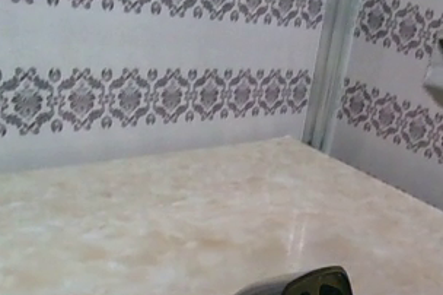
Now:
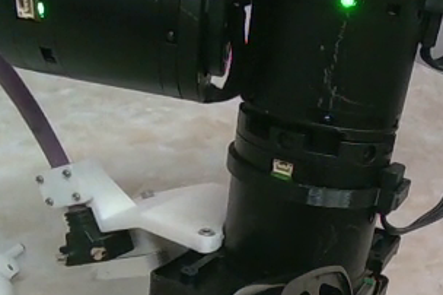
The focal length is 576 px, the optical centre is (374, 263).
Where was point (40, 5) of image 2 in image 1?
moved
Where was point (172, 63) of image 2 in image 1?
moved
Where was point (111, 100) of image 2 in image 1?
[63, 213]
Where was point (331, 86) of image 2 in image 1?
moved
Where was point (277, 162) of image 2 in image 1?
moved
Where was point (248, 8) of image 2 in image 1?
moved
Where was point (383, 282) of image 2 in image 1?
out of view
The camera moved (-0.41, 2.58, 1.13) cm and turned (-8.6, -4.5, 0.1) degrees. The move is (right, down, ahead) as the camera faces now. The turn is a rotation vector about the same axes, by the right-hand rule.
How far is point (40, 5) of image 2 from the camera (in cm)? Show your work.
Match in image 1: it moved, so can't triangulate
Estimated depth ≈ 15.7 cm
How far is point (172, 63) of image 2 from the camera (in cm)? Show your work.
Match in image 1: it moved, so can't triangulate
Estimated depth ≈ 16.9 cm
